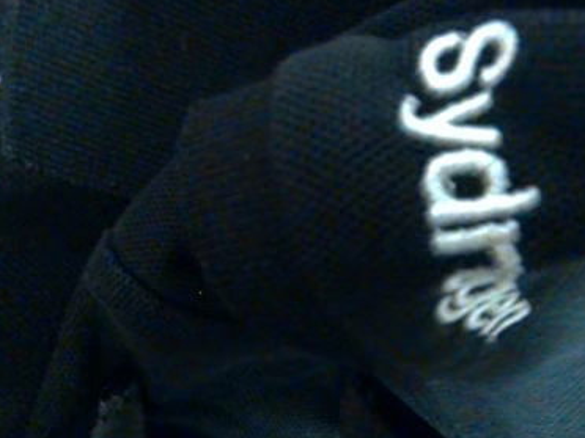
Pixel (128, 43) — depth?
8.5 cm
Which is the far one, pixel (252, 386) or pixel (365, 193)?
pixel (252, 386)
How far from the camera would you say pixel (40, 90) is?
8.2 cm
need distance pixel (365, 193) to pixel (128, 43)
5.0 cm
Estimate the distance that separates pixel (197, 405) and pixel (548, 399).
6.5 cm
